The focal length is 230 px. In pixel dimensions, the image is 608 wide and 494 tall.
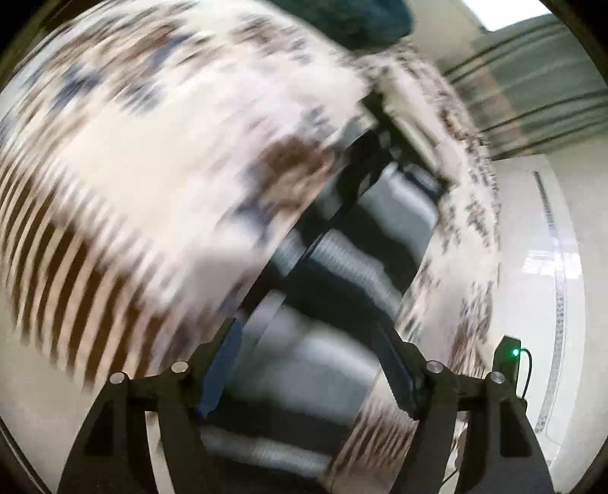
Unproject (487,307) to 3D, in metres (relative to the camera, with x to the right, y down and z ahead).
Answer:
(0.635, 0.175, 0.624)

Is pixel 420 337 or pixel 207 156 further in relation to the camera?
pixel 420 337

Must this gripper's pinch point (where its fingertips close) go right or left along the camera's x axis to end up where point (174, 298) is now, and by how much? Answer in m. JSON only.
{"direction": "left", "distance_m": 0.140}

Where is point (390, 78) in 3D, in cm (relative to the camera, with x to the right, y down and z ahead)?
(18.0, -38.4, 36.6)

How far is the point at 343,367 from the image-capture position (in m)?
0.282

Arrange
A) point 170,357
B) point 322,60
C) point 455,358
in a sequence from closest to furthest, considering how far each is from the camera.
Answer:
point 170,357, point 322,60, point 455,358

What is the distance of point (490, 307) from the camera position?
62.6cm

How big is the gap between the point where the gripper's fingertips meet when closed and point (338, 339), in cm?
17.3

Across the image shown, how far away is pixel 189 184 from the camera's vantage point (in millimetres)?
240

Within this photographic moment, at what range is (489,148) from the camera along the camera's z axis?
3.635 ft

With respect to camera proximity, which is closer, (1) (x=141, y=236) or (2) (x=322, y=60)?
(1) (x=141, y=236)

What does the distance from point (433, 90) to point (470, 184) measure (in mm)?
445

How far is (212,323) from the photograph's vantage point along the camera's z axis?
0.765 feet

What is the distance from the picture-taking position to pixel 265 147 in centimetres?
29.9

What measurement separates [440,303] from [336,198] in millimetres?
356

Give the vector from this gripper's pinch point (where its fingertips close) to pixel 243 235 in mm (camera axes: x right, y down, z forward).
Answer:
(-75, -60, 137)

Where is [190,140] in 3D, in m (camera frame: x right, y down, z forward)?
(-0.148, -0.150, 0.244)

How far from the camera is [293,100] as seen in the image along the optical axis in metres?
0.339

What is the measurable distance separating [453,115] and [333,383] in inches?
43.40

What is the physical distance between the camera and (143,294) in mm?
198

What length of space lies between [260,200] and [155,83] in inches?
10.12

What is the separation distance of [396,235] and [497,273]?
75.6 cm

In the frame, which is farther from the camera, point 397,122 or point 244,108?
point 397,122

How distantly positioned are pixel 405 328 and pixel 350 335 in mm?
165

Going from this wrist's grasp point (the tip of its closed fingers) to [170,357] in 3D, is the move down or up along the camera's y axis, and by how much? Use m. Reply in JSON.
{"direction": "down", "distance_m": 0.073}

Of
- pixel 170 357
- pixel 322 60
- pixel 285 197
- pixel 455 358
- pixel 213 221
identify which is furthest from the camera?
pixel 455 358

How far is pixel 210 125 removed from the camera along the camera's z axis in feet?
0.851
